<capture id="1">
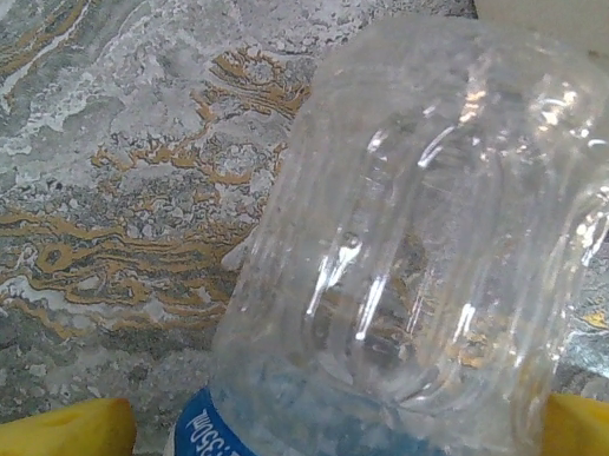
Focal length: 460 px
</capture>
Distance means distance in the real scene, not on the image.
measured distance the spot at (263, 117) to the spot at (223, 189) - 2 centimeters
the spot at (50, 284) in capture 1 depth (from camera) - 12 centimeters
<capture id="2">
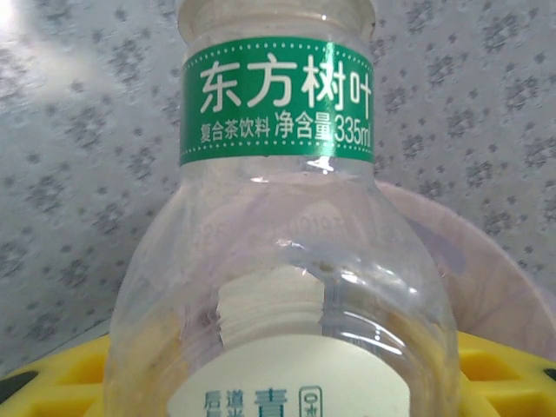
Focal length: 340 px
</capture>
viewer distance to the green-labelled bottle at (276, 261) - 6 centimeters
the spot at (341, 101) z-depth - 7 centimeters
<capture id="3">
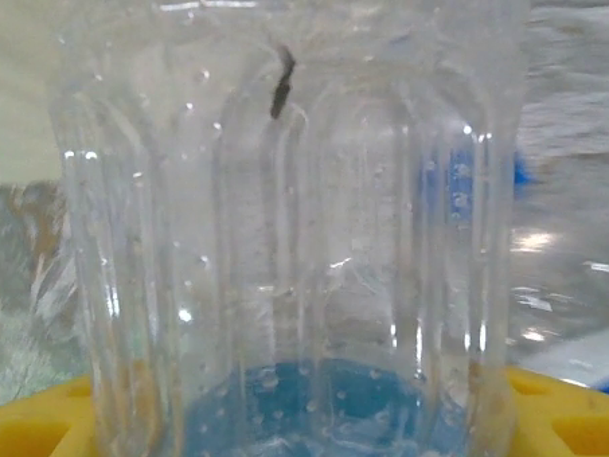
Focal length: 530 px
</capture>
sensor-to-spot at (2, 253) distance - 21 centimeters
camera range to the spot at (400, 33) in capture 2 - 54 centimeters
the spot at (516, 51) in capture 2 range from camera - 45 centimeters
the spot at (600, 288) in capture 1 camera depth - 13 centimeters
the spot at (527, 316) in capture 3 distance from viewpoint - 18 centimeters
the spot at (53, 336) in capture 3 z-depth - 20 centimeters
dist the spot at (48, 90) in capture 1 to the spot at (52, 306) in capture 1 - 5 centimeters
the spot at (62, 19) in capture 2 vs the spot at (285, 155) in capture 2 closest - the spot at (285, 155) in capture 2
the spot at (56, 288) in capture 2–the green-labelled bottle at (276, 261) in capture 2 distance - 49 centimeters
